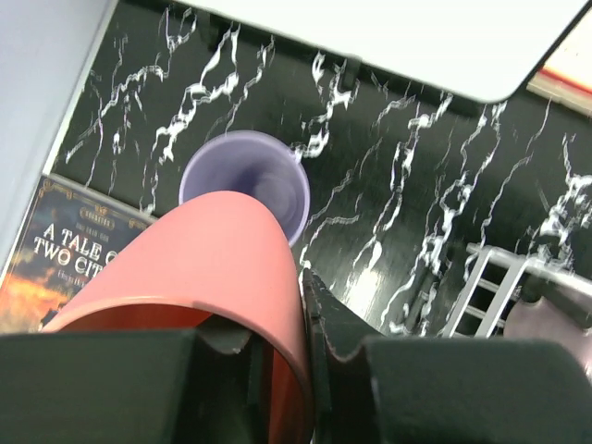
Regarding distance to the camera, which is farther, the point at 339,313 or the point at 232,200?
the point at 232,200

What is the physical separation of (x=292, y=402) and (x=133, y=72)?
374 mm

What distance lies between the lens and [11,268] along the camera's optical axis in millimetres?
363

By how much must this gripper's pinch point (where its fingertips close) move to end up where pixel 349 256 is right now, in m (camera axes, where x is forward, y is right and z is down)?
(0.214, 0.054, 0.012)

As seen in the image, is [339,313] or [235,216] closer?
[339,313]

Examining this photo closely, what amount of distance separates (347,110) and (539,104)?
185 millimetres

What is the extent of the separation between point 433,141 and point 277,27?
0.599 feet

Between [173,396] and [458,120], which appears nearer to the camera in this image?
[173,396]

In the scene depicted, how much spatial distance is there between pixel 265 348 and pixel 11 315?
16.27 inches

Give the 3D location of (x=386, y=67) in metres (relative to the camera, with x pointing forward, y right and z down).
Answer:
(0.326, 0.081, -0.143)

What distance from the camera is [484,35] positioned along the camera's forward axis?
10.93 inches

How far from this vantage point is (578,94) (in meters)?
0.33

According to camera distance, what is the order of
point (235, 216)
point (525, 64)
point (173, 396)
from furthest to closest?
point (525, 64), point (235, 216), point (173, 396)

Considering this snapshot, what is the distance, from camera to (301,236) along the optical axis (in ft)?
1.20

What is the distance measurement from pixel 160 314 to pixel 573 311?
10.46 inches

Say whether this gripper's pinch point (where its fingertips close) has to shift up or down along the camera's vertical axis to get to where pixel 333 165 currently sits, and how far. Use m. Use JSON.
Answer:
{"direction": "up", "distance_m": 0.079}

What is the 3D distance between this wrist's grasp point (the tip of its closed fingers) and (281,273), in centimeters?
4.1

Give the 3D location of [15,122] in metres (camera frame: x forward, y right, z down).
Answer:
(0.350, -0.277, -0.101)

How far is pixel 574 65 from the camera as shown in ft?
1.05

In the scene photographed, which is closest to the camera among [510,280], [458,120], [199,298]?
[199,298]

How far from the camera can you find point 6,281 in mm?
365

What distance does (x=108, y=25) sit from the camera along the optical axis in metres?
0.36

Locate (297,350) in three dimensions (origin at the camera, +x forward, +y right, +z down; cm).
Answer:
(8.6, 0.0, 3.0)

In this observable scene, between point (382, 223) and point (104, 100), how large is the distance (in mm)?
311

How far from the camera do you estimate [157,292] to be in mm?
74

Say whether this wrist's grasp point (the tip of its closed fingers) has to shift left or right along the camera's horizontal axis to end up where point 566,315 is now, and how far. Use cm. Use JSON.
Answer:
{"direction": "right", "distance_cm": 19.2}

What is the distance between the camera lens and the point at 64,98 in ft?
1.22
